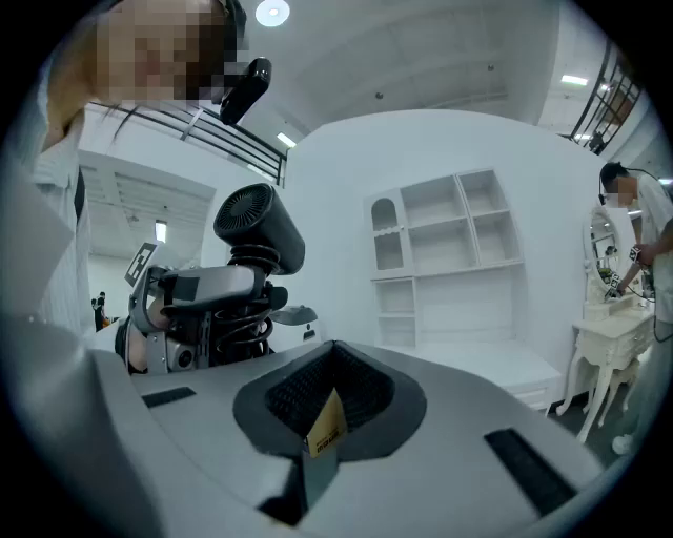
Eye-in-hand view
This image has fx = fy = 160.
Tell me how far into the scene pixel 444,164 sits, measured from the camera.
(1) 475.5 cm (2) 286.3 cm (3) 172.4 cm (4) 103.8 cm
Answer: (4)
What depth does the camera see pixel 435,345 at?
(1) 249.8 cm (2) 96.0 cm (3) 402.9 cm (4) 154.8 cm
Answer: (2)
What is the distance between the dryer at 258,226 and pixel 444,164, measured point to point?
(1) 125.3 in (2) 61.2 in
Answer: (2)
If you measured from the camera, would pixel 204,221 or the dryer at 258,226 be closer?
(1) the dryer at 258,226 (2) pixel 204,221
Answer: (1)
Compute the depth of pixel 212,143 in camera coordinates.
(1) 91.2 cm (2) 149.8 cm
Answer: (2)
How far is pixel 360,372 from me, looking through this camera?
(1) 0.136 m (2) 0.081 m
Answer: (2)
